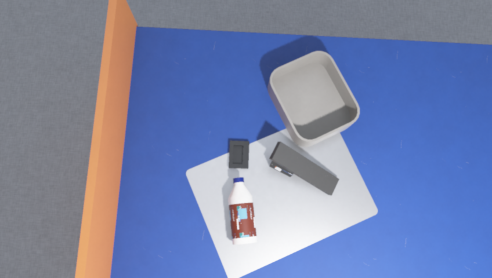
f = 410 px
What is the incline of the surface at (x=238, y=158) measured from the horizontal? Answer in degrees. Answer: 0°.
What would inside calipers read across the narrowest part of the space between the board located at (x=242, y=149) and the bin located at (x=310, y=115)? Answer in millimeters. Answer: 115mm.
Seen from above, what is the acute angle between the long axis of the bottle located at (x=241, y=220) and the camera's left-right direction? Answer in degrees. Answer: 84°.
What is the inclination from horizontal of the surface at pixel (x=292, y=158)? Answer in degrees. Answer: 23°.
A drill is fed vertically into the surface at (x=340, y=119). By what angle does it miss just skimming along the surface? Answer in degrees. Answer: 90°.
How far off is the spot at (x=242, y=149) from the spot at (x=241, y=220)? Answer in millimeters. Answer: 211mm.
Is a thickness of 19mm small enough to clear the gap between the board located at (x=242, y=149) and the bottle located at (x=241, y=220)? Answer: Yep.
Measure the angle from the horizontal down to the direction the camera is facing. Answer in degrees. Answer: 78°.
